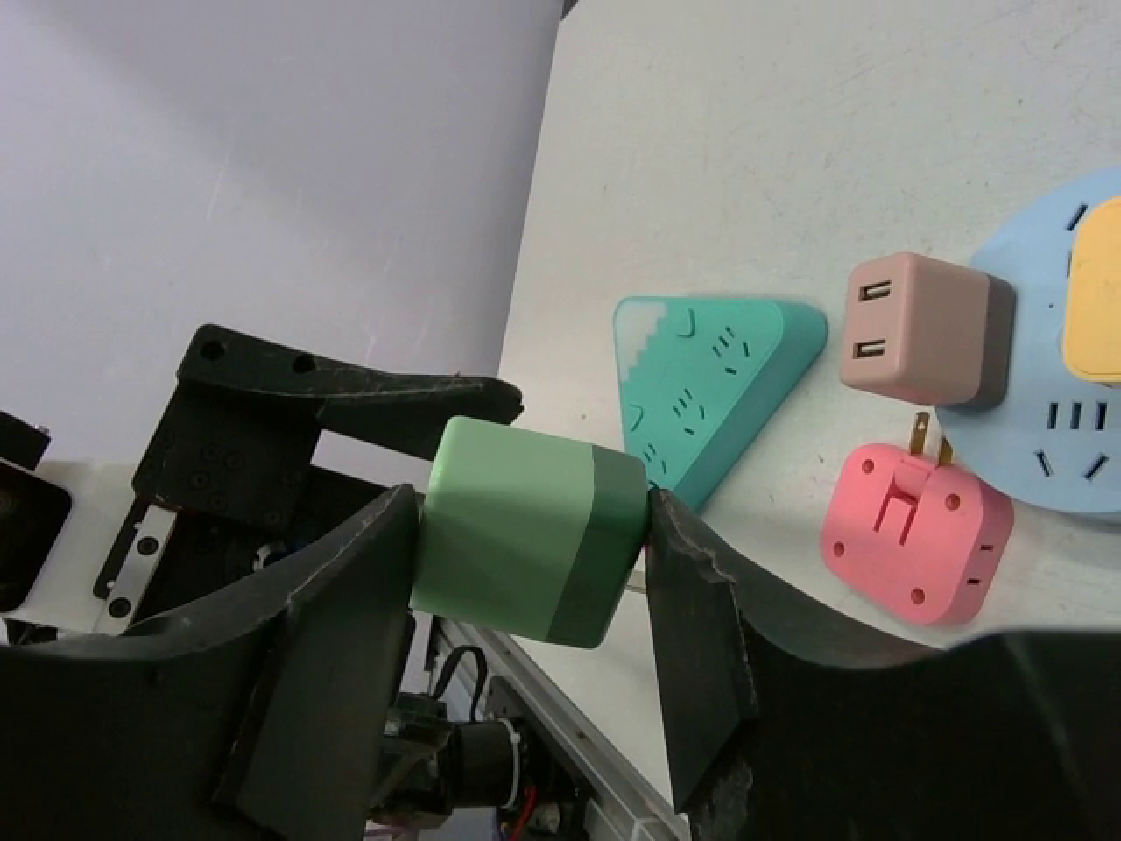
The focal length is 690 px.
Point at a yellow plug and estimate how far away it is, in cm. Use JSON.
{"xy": [1092, 333], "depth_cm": 15.1}
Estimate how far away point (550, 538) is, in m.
0.137
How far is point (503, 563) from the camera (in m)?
0.140
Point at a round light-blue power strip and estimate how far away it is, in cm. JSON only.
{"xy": [1044, 447], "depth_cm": 19.7}
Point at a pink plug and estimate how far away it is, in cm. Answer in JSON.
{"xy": [916, 533], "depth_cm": 24.6}
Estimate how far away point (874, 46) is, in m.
0.325
